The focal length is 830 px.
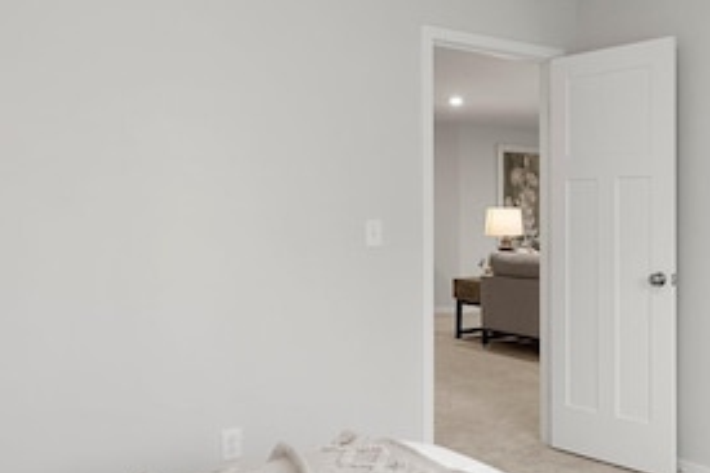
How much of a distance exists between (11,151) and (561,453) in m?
2.79

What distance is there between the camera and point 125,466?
318cm

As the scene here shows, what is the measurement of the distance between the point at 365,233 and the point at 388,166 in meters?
0.31

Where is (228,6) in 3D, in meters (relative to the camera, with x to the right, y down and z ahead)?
(-0.46, -0.88, 3.32)

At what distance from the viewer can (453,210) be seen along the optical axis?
10.4 metres

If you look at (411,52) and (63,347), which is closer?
(63,347)

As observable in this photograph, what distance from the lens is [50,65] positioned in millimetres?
3024

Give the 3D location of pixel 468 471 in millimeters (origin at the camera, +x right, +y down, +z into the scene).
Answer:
(295, 594, 2114)

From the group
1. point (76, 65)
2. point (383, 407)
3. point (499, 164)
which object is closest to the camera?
point (76, 65)

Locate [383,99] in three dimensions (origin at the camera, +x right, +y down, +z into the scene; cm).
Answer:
(14, -60, 365)

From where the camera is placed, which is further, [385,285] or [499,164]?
[499,164]

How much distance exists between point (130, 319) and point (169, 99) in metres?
0.79

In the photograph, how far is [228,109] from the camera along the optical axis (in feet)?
10.9

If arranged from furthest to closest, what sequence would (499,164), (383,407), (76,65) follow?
(499,164) > (383,407) > (76,65)

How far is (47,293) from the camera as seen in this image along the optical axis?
3.04 m

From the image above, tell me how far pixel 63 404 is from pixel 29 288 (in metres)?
0.41

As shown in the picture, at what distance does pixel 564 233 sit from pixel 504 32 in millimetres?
1048

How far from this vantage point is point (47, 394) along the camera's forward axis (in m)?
3.05

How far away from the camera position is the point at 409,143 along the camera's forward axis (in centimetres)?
370

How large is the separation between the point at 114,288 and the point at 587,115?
225 cm

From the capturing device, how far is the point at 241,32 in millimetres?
3347

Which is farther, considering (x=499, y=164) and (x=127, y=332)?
(x=499, y=164)

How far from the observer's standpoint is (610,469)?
3842 mm
